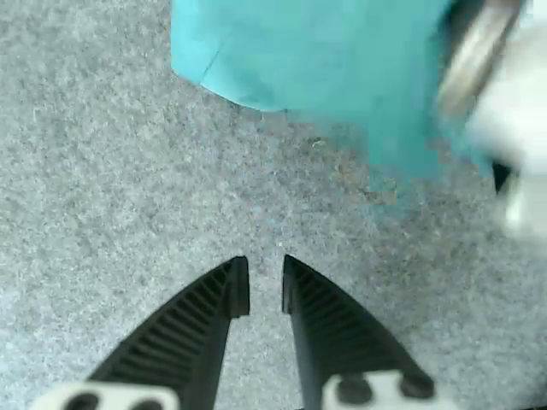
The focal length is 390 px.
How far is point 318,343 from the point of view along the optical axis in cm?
9.2

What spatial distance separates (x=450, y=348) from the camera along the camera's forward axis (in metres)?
0.24

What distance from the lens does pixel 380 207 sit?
0.21 metres

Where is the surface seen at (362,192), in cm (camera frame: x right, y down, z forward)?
(4.9, -0.7, 20.7)

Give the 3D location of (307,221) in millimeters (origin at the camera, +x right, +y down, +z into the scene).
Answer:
(19, 9, 213)

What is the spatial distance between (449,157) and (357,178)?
0.156 feet

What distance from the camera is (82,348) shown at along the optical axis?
241 millimetres

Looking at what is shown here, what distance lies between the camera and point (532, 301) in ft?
0.74

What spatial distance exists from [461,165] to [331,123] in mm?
72

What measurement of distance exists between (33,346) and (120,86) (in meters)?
0.17

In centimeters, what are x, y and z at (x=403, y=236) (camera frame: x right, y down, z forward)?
(7.3, 1.7, 21.5)

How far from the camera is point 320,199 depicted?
0.21 m

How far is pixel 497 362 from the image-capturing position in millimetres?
241

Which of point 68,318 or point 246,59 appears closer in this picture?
point 246,59

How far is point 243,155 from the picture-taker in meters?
0.20

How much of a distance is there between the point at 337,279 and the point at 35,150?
17.8cm

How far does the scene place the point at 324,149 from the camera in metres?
0.20

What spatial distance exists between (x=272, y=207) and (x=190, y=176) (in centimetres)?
4.7

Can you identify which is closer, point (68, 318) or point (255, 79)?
point (255, 79)

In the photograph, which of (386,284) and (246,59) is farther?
(386,284)
